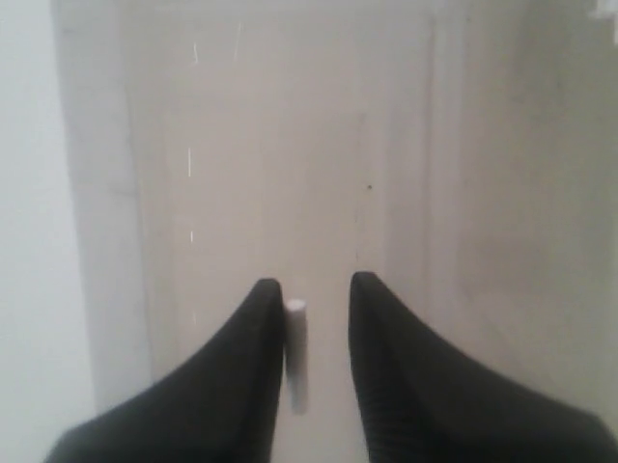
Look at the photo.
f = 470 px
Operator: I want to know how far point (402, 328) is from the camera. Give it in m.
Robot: 0.090
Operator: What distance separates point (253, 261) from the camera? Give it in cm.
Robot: 11.7
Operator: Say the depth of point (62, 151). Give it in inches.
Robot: 4.7
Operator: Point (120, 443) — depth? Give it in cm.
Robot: 5.3
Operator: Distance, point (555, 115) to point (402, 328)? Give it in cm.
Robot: 6.4
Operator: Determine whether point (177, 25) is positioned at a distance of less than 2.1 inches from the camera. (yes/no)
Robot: no
